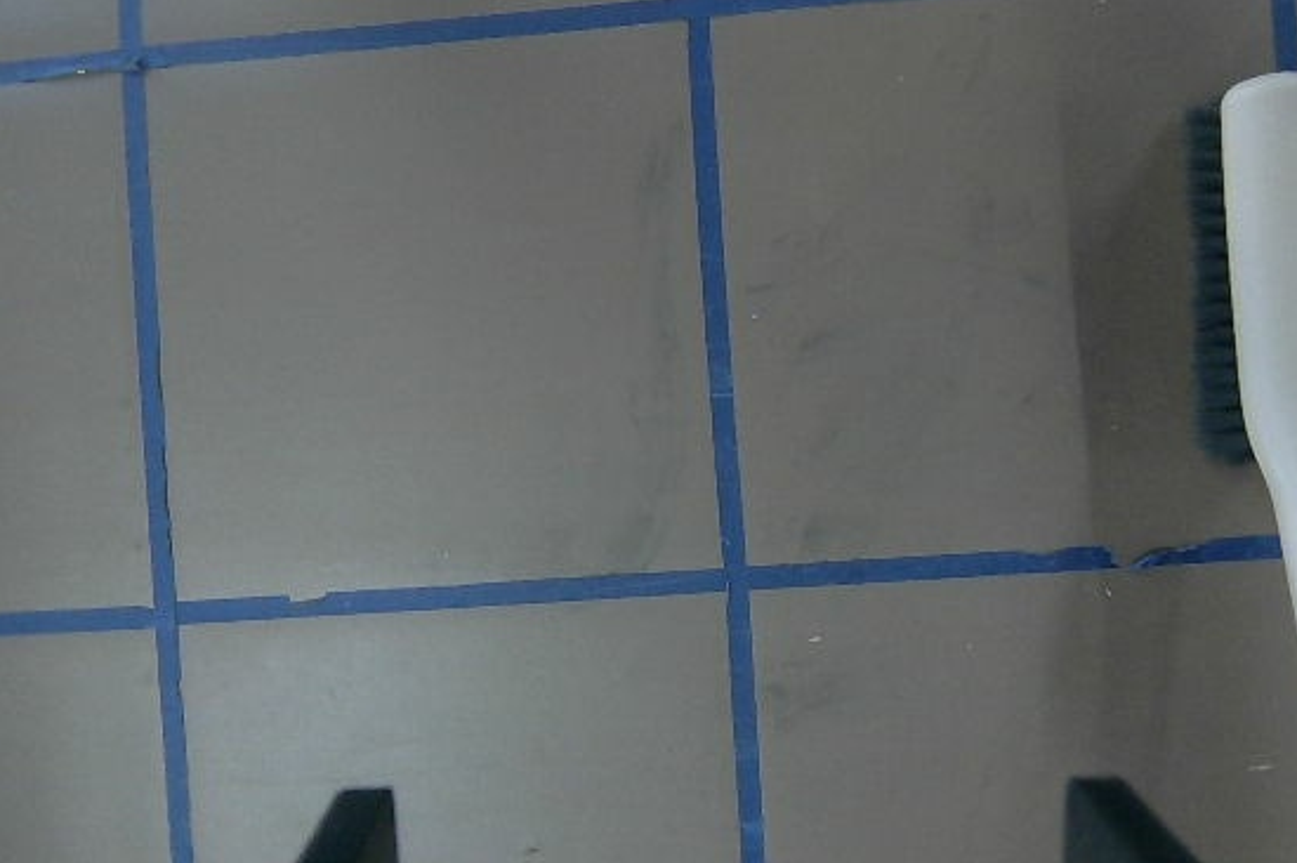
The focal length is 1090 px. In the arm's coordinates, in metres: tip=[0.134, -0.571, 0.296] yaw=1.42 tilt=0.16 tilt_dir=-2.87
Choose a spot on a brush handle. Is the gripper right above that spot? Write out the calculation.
Brush handle: pixel (1286, 248)
Going straight down, the gripper lands at: (723, 588)
Gap right in the image ≈ 0.204 m
Gap up in the image ≈ 0.126 m
Image right, in the arm's axes = (cos(yaw), sin(yaw)) = (cos(1.42), sin(1.42)) = (0.150, 0.989)
Image up, in the arm's axes = (-sin(yaw), cos(yaw)) = (-0.989, 0.150)
Move = gap right · image right + gap up · image up = 0.204 · (0.150, 0.989) + 0.126 · (-0.989, 0.150) = (-0.094, 0.221) m
Target = tip + move = (0.134, -0.571) + (-0.094, 0.221) = (0.040, -0.350) m
Distance to move = √((-0.094)² + 0.221²) = 0.240 m
Lined up (within 0.02 m)? 0.240 ≥ 0.02, so no
